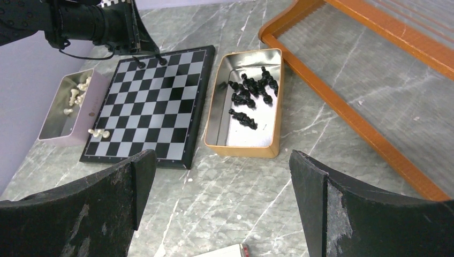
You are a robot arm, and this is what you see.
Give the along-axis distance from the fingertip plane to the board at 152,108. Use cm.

27.4 centimetres

